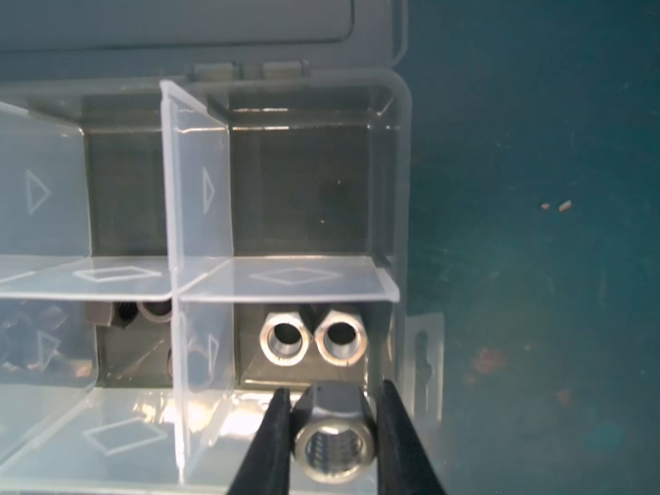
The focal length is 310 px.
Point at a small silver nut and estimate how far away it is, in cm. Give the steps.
Pixel: (341, 334)
Edge pixels: (317, 345), (364, 327)
Size in pixels = sqrt((364 - 317)**2 + (345 - 327)**2) = 50 px
Physical size ~ 2.3 cm
Distance = focal length * physical size / size in pixels = 310 * 2.3 / 50 = 14.3 cm
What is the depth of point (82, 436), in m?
0.129
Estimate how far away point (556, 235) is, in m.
0.146
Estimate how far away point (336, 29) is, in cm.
13.9
